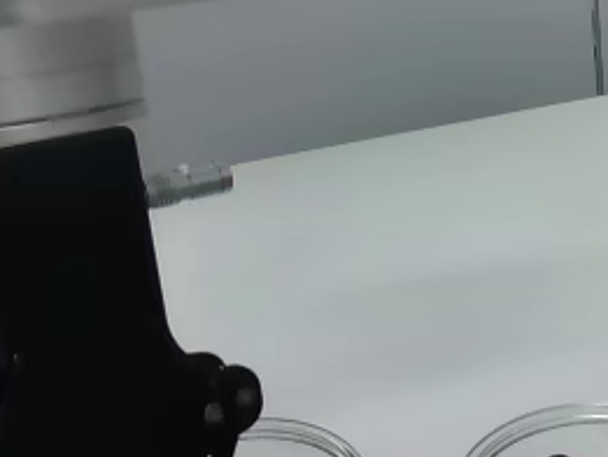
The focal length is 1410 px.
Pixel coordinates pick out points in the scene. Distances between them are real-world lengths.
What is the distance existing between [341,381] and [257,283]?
0.279 ft

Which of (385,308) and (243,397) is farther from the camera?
(385,308)

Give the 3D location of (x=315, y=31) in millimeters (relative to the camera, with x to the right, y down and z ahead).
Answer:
(6, -108, 767)

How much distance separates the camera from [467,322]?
538 millimetres

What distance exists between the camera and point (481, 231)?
59.5 cm

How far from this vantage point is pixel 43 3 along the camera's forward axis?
29.6 cm

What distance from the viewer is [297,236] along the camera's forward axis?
2.026 ft

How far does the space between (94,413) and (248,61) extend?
17.85 inches

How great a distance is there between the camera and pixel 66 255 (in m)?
0.334

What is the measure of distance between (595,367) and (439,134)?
0.681ft

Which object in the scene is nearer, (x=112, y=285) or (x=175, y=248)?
(x=112, y=285)

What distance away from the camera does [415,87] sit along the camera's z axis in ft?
2.561

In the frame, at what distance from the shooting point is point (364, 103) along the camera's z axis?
2.580ft

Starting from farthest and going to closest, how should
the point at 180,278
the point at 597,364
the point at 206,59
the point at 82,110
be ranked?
the point at 206,59 → the point at 180,278 → the point at 597,364 → the point at 82,110

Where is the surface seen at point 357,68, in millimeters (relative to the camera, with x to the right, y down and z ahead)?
(29, -88, 777)

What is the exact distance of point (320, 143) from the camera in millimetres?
798

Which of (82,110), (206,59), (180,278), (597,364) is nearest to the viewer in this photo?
(82,110)

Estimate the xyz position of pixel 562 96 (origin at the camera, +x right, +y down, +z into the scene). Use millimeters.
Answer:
(145, -74, 779)

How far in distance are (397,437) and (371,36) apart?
1.088ft

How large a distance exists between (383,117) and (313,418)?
1.042 feet

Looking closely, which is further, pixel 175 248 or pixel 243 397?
pixel 175 248

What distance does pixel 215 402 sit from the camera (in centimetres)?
36.2

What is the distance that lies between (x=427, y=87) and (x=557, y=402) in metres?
0.324
